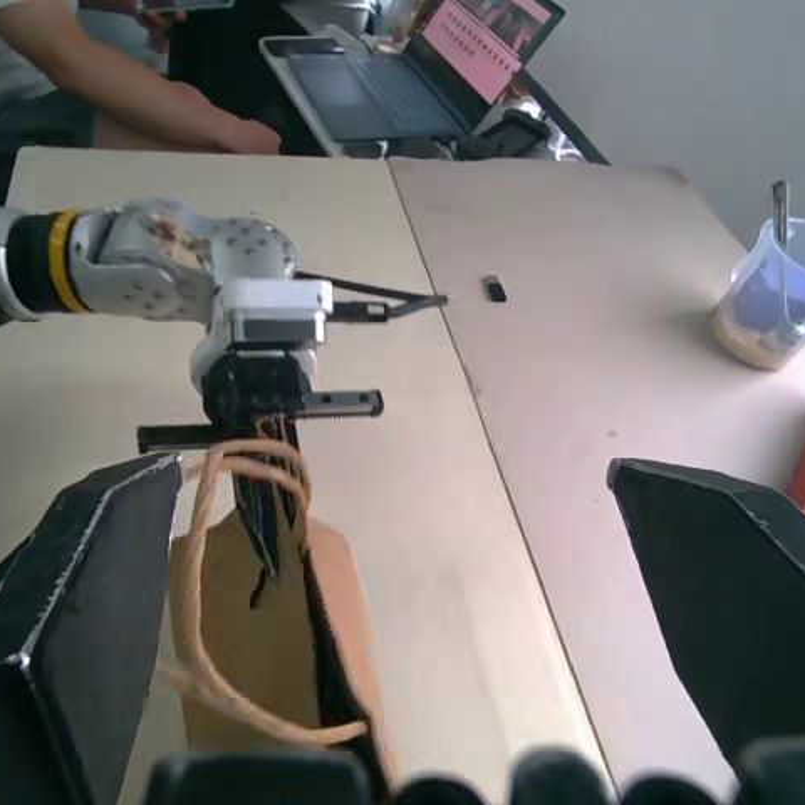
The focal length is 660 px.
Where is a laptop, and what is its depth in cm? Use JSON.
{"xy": [433, 91], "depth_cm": 112.6}
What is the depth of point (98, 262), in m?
0.354
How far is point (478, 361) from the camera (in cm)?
55.9
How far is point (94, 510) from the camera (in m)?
0.074
